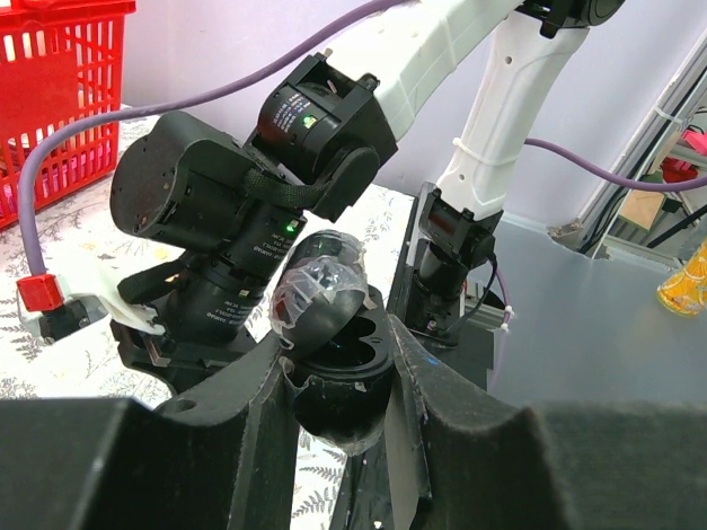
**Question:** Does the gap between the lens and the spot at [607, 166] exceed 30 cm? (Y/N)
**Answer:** Y

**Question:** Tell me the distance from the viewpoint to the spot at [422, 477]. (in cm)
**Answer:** 6.4

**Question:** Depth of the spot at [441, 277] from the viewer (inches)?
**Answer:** 21.9

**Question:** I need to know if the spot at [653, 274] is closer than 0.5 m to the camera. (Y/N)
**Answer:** N

